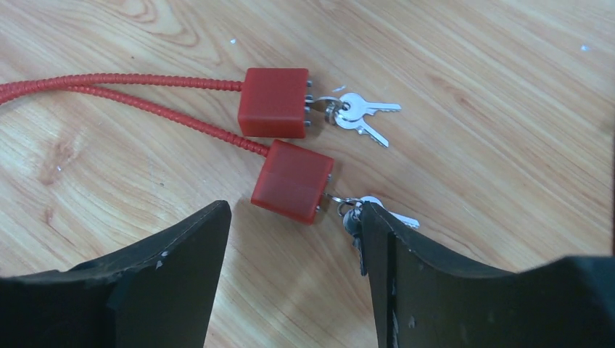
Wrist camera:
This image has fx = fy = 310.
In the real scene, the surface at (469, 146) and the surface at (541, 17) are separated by eight centimetres, point to point.
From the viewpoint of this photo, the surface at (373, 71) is sixteen centimetres away.
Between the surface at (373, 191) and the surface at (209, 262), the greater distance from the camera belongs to the surface at (373, 191).
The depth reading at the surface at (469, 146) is sixteen centimetres.
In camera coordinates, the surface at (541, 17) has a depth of sixteen centimetres.
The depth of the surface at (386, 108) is sixteen centimetres.
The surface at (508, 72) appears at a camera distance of sixteen centimetres.
